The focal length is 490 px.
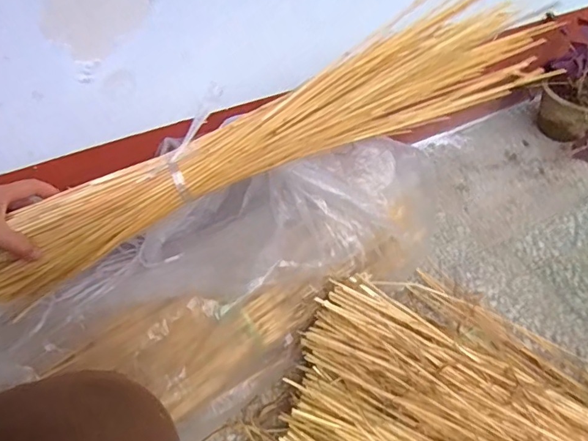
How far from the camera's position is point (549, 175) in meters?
1.160

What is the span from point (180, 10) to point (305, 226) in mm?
359

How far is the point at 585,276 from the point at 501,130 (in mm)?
474

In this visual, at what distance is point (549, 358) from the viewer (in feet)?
2.680

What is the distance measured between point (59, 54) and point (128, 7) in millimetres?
110

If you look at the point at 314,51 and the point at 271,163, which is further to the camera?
the point at 314,51

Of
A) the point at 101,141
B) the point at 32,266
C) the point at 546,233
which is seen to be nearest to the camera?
the point at 32,266

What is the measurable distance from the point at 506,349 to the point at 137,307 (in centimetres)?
58.2

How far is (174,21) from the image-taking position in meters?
0.686

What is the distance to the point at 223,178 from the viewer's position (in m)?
0.578

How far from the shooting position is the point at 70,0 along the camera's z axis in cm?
57.6

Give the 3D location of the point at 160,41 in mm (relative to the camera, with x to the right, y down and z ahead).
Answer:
(-193, -259, 695)

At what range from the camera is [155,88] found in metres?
0.739

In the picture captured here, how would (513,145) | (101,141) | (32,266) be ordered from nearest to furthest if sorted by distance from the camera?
(32,266), (101,141), (513,145)

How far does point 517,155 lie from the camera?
1.210 m

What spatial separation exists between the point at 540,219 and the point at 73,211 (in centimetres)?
92.3

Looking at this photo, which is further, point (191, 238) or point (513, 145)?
point (513, 145)

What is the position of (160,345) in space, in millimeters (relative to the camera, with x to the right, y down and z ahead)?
(-182, 169, 664)

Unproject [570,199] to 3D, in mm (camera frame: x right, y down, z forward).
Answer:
(619, -47, 1101)

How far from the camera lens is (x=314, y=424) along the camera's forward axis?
0.669 meters

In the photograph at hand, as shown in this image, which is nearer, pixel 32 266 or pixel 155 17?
pixel 32 266

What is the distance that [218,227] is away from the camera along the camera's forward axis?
0.761 metres

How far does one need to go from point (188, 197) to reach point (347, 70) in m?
0.242
